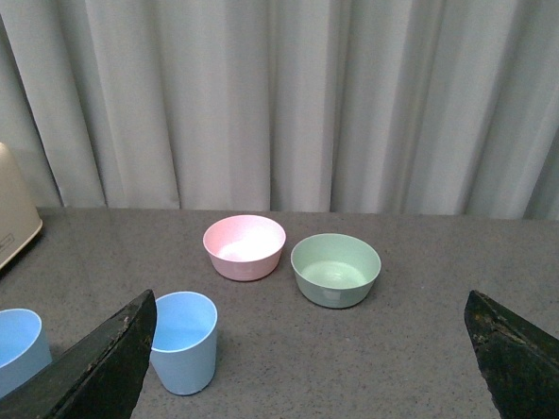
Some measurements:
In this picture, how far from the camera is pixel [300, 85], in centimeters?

about 60 centimeters

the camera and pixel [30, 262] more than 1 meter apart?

no

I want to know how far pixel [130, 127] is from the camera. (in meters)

about 0.62 meters

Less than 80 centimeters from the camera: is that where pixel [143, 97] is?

yes

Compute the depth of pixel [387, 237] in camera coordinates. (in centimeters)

about 64 centimeters

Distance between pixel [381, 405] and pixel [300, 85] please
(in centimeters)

about 46 centimeters

